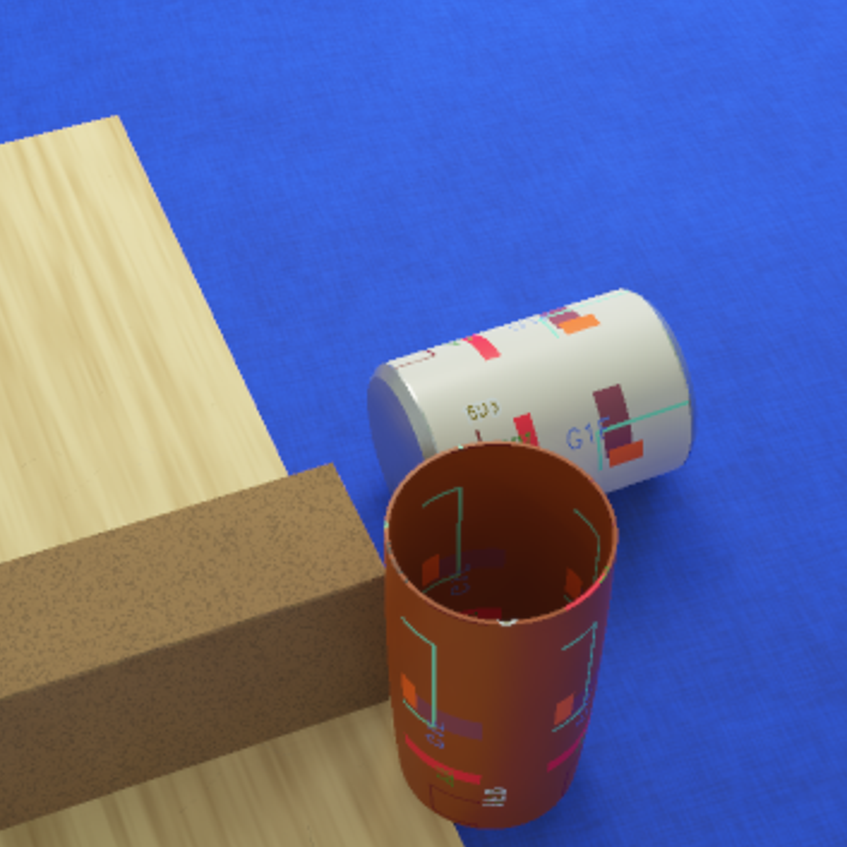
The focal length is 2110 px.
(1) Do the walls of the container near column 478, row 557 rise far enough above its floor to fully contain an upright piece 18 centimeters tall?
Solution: no
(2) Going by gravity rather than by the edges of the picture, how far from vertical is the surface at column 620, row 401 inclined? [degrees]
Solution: 44
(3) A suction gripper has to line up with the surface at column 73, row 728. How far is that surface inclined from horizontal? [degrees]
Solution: 90
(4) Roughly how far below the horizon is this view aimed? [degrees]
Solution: 49
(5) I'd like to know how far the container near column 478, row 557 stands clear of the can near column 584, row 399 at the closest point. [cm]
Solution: 4
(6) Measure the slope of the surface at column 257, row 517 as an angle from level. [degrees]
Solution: 0
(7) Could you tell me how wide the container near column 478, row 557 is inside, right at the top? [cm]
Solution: 7
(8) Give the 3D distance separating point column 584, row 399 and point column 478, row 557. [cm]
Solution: 9
